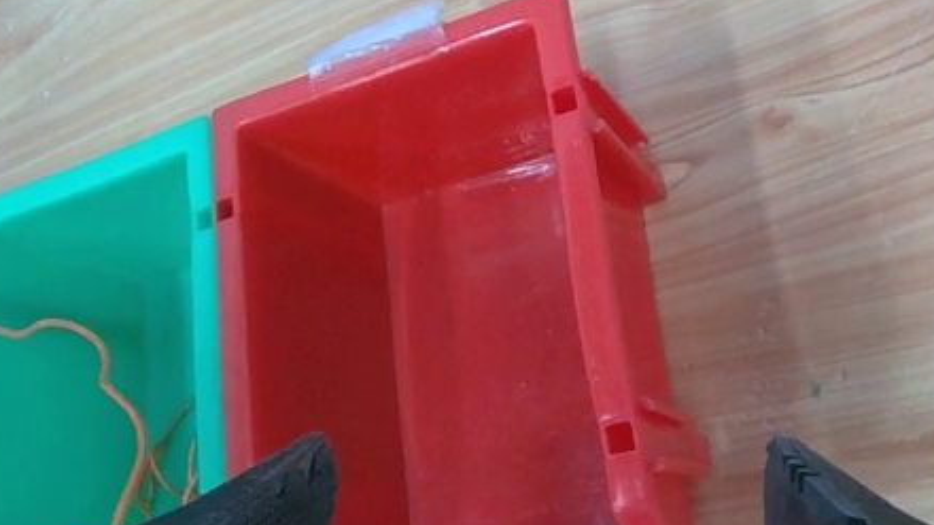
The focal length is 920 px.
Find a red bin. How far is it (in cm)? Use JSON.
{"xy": [436, 177], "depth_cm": 32.9}
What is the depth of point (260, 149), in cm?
28.5
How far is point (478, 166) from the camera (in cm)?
32.2
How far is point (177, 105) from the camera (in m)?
0.40
